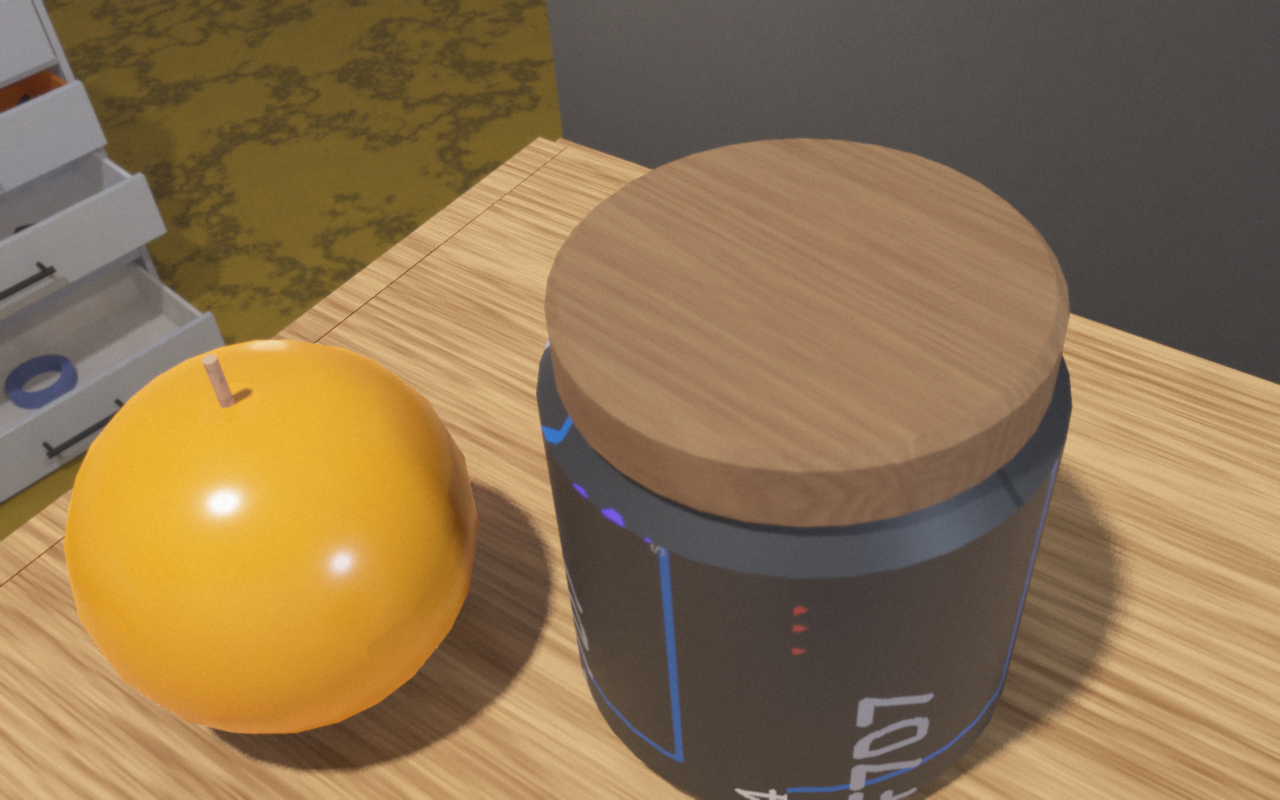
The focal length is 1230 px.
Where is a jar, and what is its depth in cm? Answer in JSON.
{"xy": [802, 461], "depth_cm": 16.1}
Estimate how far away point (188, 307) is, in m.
2.08
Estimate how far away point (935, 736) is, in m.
0.21
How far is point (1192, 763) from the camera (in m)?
0.23
